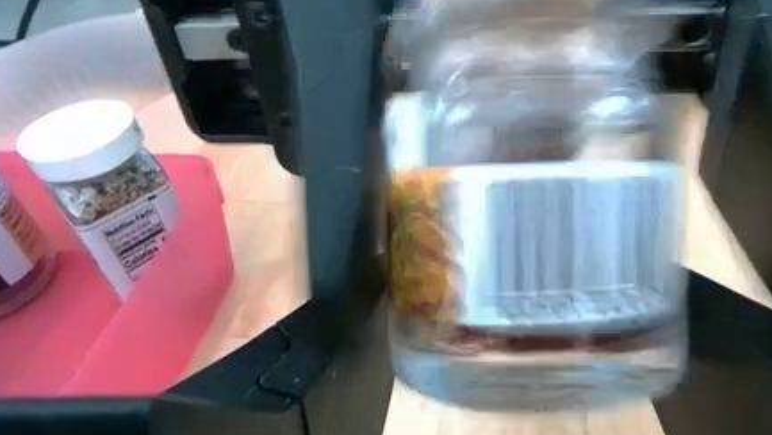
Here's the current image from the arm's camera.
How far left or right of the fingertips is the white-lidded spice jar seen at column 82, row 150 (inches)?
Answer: Approximately 6.3 inches left.
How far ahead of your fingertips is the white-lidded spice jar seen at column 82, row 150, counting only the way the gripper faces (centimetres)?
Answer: 12.4 centimetres along the approach axis.
